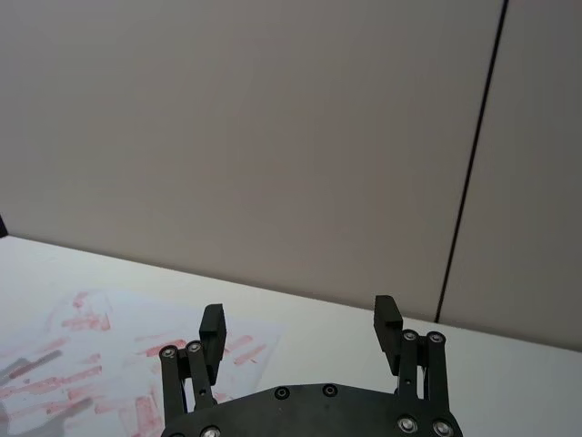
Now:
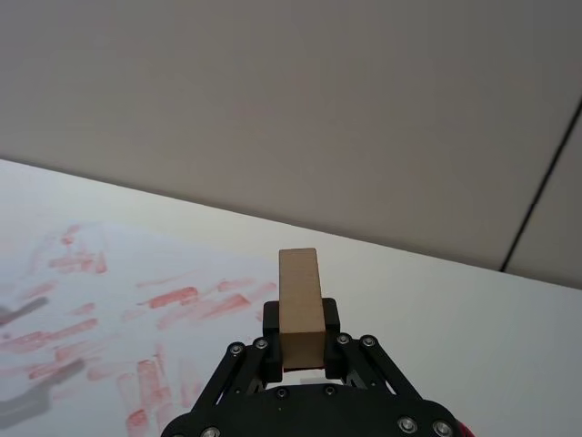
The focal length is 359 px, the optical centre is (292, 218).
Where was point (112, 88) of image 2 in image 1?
[122, 182]
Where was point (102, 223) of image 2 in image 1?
[107, 289]
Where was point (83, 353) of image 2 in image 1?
[91, 393]
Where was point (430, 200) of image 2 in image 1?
[371, 265]
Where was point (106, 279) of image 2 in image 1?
[110, 334]
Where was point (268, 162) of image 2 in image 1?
[245, 238]
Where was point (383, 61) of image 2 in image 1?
[327, 164]
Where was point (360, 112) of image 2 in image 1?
[313, 199]
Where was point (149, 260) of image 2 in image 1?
[146, 318]
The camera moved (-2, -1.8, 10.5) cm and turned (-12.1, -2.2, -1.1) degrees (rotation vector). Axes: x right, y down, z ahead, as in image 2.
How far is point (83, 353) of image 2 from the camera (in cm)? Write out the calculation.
Match in image 1: (91, 393)
Lens distortion: small
Without the rotation = (91, 393) rotated by (12.1, 2.2, 1.1) degrees = (120, 301)
Shift in y = 301 - 353 = -52 px
Pixels from centre = 301 - 218 = 83 px
Depth = (focal length · move down - pixels from centre · move ahead) / shift = (359 · (-1.8) - 83 · 10.5) / (-52) = (-646.2 - 871.5) / (-52) = -1517.7 / (-52) = 29.2 cm
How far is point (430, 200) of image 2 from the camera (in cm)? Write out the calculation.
Match in image 1: (371, 265)
Lens distortion: small
Without the rotation = (371, 265) rotated by (12.1, 2.2, 1.1) degrees = (385, 191)
Shift in x = 385 - 430 = -45 px
Pixels from centre = 385 - 292 = 93 px
Depth = (focal length · move right - pixels from centre · move ahead) / shift = (359 · (-2) - 93 · 10.5) / (-45) = (-718 - 976.5) / (-45) = -1694.5 / (-45) = 37.7 cm
